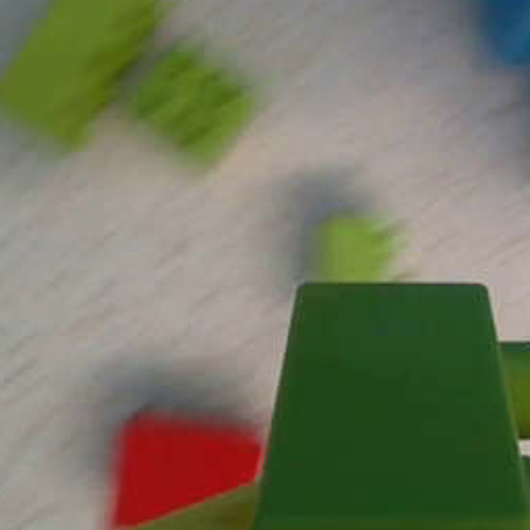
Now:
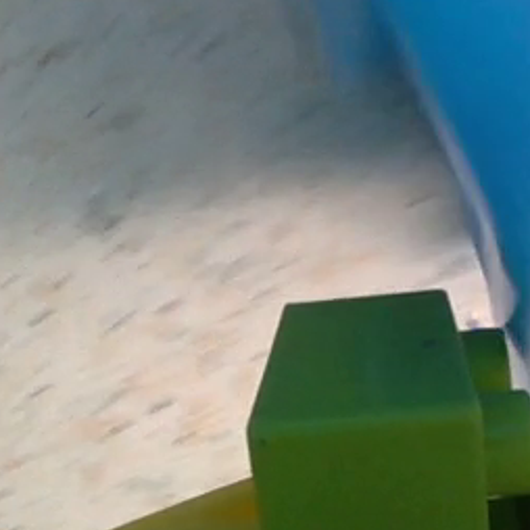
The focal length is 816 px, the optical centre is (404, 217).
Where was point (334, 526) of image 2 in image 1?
on the gripper
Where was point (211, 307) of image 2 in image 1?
out of view
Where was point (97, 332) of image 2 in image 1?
out of view
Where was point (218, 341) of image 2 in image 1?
out of view
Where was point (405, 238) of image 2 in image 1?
out of view
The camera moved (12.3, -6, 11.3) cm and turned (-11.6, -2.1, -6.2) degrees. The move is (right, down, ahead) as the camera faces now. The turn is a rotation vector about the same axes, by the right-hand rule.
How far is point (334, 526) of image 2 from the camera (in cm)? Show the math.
Match in image 1: it moves with the camera, so can't triangulate
Depth ≈ 6.4 cm
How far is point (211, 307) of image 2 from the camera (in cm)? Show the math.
Match in image 1: out of view, so can't triangulate
Depth ≈ 16.8 cm
